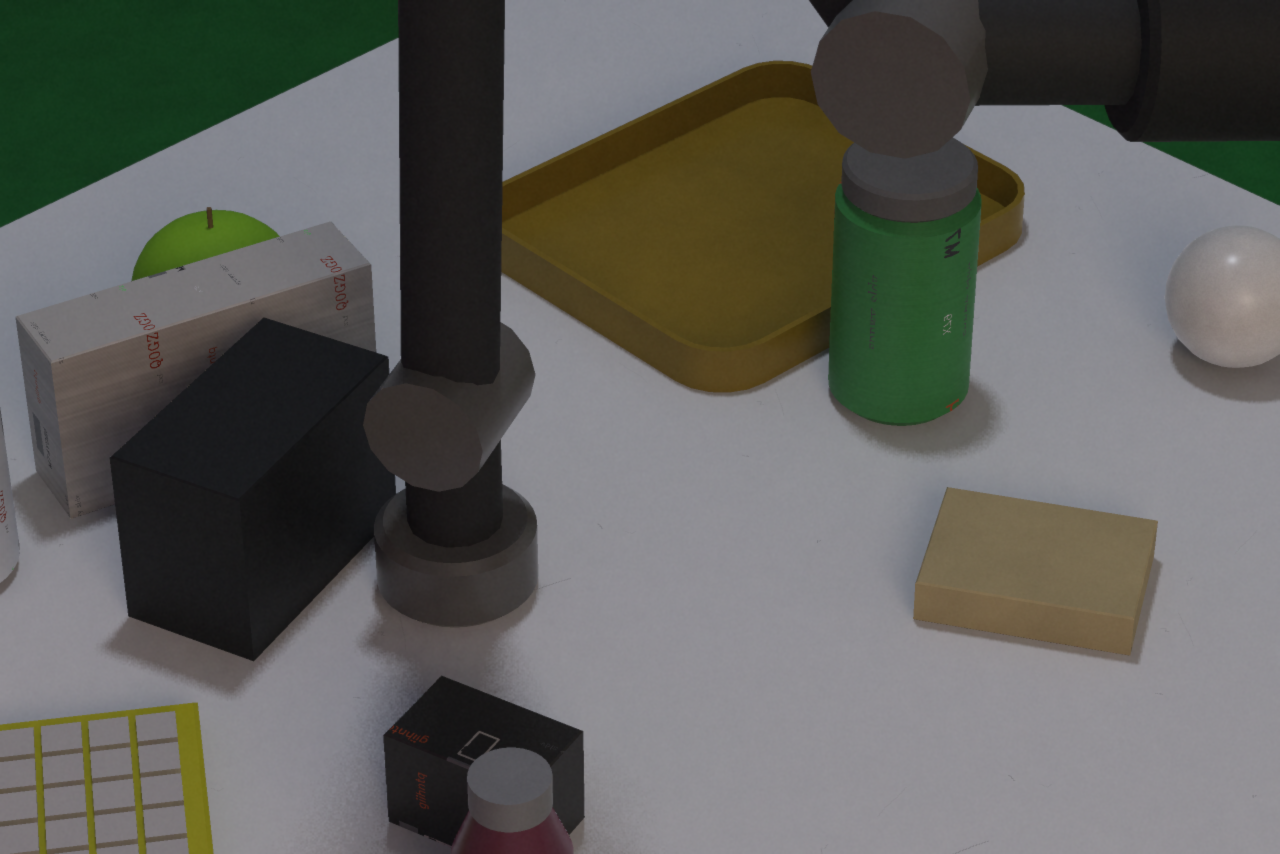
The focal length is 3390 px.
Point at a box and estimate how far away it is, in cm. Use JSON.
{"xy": [1036, 570], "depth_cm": 144.3}
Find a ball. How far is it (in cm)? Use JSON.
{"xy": [1227, 296], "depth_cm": 155.6}
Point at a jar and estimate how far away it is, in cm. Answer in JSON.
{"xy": [904, 283], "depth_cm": 150.9}
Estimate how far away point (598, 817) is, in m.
1.350
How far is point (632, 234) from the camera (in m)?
1.688
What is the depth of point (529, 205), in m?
1.707
